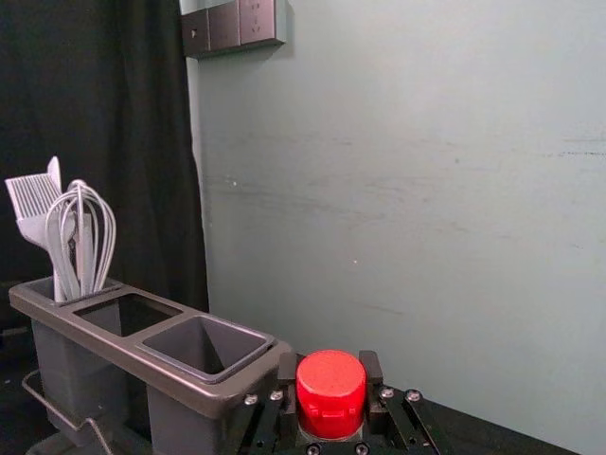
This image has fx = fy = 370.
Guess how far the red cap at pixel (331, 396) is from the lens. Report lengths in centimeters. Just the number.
13.1

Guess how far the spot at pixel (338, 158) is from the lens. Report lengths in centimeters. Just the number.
73.9

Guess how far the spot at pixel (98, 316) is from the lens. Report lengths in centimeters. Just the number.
26.0

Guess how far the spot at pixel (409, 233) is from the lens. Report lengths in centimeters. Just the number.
69.1

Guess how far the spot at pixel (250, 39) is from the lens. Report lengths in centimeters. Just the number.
74.9

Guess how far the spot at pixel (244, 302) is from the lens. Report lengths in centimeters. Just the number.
95.5

